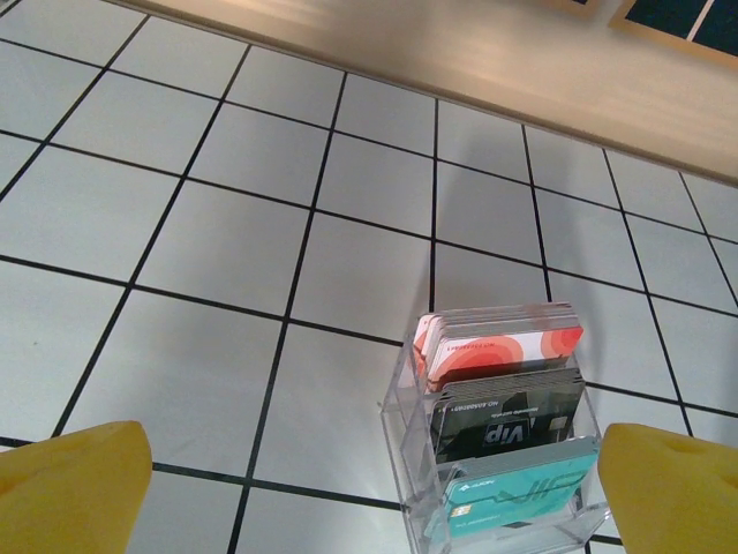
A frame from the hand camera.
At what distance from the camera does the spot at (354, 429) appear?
The spot at (354, 429) sits about 26.8 cm away.
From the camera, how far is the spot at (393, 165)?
Estimated at 40.8 cm.
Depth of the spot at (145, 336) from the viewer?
I'd estimate 26.8 cm.
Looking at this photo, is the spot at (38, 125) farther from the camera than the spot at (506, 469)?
Yep.
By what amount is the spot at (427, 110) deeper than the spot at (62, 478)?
39.8 cm more distance.
